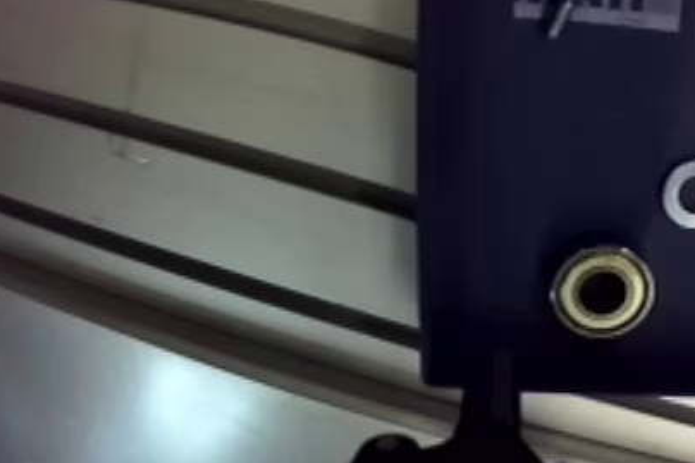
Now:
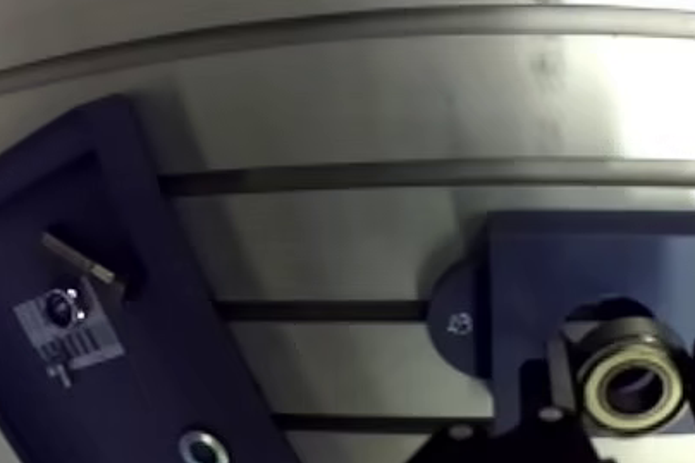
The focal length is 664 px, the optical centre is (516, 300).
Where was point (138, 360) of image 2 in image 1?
[681, 48]
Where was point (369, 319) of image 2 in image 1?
out of view
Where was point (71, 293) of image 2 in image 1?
out of view
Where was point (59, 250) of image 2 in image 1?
out of view
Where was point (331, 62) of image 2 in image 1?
out of view
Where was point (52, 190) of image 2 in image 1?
out of view
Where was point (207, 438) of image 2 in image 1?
out of view
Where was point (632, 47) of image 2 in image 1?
out of view
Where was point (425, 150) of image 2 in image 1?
out of view
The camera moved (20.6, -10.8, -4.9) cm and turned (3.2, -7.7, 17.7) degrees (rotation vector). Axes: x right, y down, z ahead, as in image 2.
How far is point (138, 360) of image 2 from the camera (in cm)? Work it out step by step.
Same point in image 1: (681, 48)
Lens distortion: too large to triangulate
Depth ≈ 23.5 cm
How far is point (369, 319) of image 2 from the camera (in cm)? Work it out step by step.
Same point in image 1: out of view, so can't triangulate
Depth ≈ 23.8 cm
